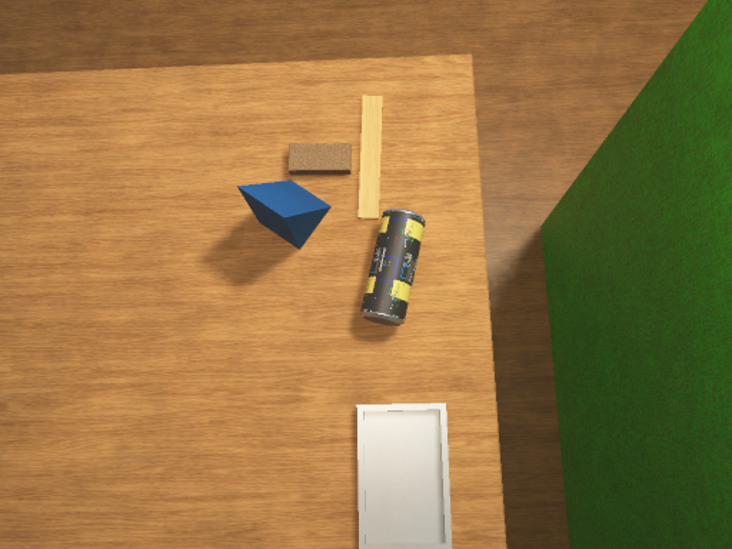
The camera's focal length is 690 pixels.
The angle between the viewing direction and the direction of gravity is 13 degrees.
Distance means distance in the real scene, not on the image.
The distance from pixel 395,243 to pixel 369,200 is 0.089 metres.
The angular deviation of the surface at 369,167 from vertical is 90 degrees.
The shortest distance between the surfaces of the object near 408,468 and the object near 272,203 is 0.204 metres.
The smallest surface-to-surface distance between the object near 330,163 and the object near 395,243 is 0.073 metres.
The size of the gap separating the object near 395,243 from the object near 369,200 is 0.012 metres.
